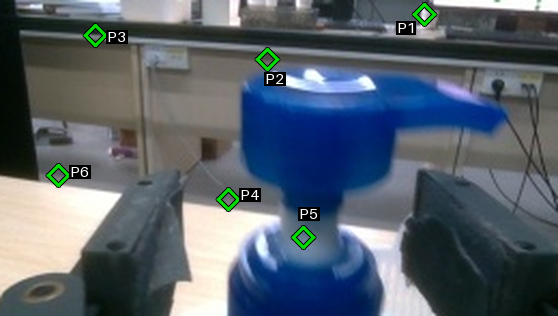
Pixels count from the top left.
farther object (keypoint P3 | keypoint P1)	keypoint P1
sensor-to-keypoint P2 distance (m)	1.67
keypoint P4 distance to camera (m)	2.04
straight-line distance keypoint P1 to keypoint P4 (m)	1.08
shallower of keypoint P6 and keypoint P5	keypoint P5
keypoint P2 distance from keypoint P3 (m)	0.64
